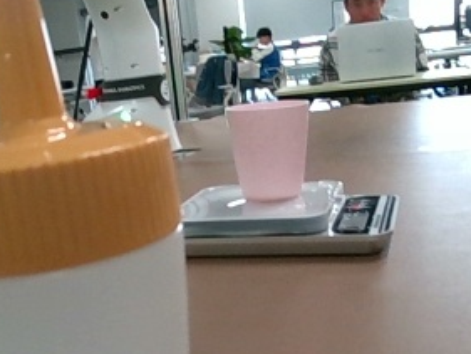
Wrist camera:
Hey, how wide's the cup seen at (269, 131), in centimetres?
Close to 6.5 centimetres.
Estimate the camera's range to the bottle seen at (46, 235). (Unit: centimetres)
10.8 centimetres, roughly.
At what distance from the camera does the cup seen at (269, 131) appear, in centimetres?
Looks like 56.0 centimetres.
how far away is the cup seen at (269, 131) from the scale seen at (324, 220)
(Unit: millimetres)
It comes to 92 millimetres.
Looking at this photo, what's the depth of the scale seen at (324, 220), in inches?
The camera is 21.3 inches from the scale seen at (324, 220).
